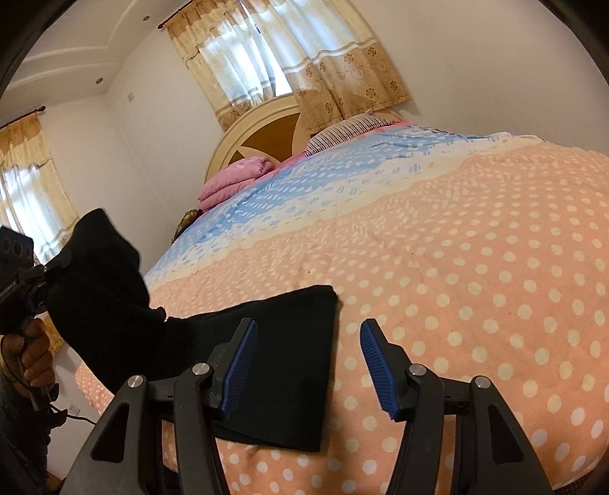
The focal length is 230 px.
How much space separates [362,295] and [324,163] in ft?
2.849

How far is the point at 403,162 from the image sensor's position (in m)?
0.491

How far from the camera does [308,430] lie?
12.3 centimetres

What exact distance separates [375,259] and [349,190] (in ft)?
1.067

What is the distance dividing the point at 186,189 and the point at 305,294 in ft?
7.798

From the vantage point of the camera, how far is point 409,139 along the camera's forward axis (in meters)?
0.701

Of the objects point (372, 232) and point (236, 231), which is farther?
point (236, 231)

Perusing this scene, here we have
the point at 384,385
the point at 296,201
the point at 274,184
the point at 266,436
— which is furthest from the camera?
the point at 274,184

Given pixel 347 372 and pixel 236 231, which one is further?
pixel 236 231

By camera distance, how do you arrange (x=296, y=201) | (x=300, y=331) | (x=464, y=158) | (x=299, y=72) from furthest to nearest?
(x=299, y=72)
(x=296, y=201)
(x=464, y=158)
(x=300, y=331)

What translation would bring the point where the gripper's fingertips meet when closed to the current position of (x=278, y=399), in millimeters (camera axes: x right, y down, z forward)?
(-23, 64, 20)

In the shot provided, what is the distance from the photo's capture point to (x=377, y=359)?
0.278 ft

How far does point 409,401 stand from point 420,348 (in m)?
0.082

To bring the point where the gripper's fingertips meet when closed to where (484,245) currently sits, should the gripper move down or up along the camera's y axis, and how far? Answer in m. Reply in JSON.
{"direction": "up", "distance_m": 0.050}

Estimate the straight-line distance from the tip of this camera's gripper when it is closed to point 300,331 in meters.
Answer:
0.063

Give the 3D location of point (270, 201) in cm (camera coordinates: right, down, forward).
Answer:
(-13.1, -21.5, 80.4)

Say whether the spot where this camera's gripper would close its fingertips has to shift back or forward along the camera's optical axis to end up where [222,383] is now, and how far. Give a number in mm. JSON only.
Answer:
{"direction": "back", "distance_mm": 61}

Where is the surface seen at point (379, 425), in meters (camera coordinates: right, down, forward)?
(0.044, 0.099, 0.111)

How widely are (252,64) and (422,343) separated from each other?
2154 mm

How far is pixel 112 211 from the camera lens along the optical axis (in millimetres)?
1563

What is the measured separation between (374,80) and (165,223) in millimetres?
2454

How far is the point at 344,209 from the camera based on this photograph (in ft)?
1.434

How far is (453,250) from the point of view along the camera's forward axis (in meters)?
0.166

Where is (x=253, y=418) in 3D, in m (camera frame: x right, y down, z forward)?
(-0.041, 0.118, 0.143)

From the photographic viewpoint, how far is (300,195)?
26.65 inches

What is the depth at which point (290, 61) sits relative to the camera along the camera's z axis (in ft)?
4.323

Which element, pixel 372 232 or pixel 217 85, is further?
pixel 217 85
